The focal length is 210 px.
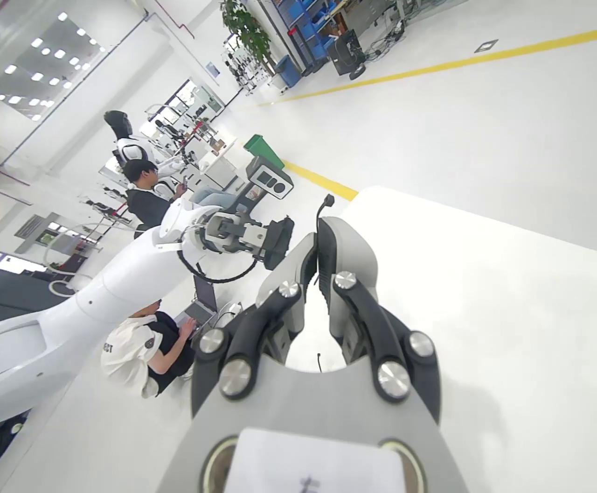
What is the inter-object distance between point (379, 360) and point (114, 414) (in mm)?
2969

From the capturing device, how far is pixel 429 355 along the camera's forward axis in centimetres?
6.4

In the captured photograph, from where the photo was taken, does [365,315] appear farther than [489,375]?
No

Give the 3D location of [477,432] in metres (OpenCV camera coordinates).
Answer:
(0.187, 0.235, 0.241)

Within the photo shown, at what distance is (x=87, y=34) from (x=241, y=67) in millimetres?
2942

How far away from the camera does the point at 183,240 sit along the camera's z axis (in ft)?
1.02

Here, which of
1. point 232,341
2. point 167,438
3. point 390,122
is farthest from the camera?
point 390,122

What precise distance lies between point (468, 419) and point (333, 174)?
191.5cm

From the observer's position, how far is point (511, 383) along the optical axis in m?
0.25

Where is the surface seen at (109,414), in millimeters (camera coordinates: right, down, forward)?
(-1859, 1652, 1854)

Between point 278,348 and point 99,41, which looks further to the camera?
point 99,41

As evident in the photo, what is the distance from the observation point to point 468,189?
1.18m

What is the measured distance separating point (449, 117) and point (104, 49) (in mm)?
6741

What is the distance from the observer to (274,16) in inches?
150.93

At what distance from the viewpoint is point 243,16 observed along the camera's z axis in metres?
3.86

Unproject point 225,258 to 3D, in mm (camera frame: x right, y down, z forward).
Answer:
(-984, 302, 2254)

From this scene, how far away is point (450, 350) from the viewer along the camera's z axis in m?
0.29

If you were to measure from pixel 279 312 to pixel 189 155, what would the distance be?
3.07 m

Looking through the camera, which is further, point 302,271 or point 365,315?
point 302,271

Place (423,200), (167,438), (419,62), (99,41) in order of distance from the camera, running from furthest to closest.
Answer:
1. (99,41)
2. (419,62)
3. (167,438)
4. (423,200)

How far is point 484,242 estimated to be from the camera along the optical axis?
34.8 cm

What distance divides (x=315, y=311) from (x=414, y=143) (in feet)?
5.37

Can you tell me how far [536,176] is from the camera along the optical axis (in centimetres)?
101.6
